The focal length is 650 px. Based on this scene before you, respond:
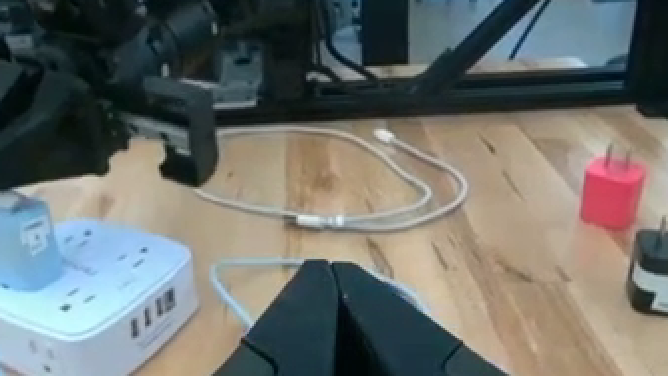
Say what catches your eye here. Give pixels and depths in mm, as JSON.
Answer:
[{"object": "plug", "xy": [14, 241], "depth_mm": 311}]

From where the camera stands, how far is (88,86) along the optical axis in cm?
33.4

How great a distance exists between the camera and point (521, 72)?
0.738m

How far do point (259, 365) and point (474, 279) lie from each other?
1.194ft

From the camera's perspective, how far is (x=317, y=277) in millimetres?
98

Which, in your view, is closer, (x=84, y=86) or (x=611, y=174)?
(x=84, y=86)

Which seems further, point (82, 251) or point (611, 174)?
point (611, 174)

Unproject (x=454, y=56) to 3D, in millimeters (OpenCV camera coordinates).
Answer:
(120, -133, 665)

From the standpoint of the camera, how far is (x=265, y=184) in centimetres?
54.6

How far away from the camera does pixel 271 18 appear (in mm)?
598

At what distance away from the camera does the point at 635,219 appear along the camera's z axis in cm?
47.8

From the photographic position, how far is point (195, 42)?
1.339 feet

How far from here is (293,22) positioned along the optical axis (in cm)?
61.7

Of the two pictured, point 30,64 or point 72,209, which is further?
point 72,209

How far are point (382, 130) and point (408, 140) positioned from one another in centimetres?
3.9

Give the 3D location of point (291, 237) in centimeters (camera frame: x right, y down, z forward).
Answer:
(-3.2, 3.6, 46.7)

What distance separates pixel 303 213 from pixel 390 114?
220 mm

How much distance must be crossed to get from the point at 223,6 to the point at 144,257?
191mm
